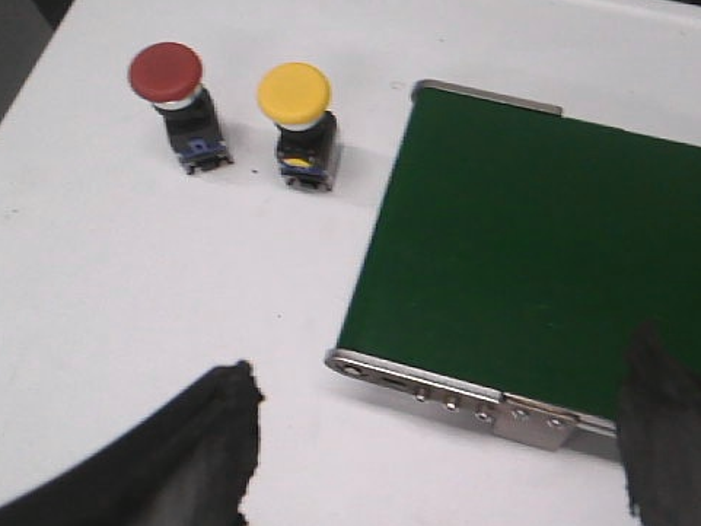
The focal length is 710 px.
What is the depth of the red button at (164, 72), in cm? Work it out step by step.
Real span: about 3.7 cm
Edge pixels: (130, 72), (201, 72)
Apparent span = 201 - 130 = 71 px
Distance from the camera = focal length * real span / apparent span = 710 * 3.7 / 71 = 37.0 cm
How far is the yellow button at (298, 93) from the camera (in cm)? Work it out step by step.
Real span: about 3.7 cm
Edge pixels: (258, 93), (330, 93)
Apparent span = 330 - 258 = 72 px
Distance from the camera = focal length * real span / apparent span = 710 * 3.7 / 72 = 36.5 cm
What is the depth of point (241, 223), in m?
0.422
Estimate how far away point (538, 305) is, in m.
0.329
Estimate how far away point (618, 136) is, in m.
0.369
